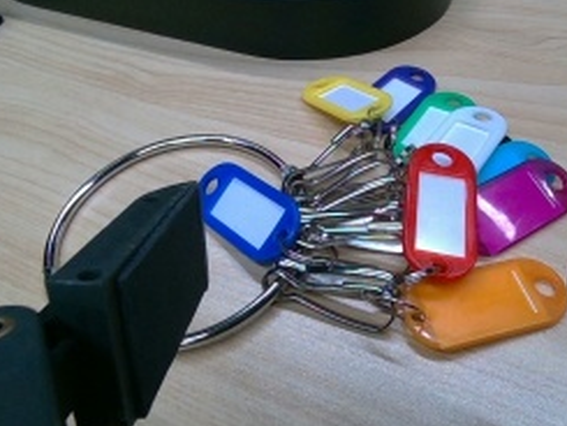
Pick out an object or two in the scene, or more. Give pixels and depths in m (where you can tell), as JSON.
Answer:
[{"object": "black oval tray", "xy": [343, 15], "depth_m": 0.211}, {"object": "thin metal ring", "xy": [100, 177]}]

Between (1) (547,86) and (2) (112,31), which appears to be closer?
(1) (547,86)

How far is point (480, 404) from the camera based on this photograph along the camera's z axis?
11.9cm

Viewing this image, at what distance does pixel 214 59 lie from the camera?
23.7 centimetres

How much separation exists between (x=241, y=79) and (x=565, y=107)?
5.36 inches

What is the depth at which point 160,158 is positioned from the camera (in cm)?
19.5

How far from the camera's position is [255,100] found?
211 mm

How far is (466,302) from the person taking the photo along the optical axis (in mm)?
132

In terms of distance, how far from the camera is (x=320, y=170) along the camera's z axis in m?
0.168

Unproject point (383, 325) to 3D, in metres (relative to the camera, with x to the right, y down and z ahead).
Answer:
(0.027, 0.030, 0.134)

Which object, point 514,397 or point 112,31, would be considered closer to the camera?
point 514,397

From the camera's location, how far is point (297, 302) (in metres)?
0.143

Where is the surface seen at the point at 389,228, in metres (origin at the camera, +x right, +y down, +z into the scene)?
(0.032, 0.004, 0.146)

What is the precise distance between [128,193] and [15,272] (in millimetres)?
42

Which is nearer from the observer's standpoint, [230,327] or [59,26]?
[230,327]

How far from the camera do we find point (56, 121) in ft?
0.715

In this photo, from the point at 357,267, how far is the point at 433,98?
8.5cm

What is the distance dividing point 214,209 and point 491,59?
0.142 meters
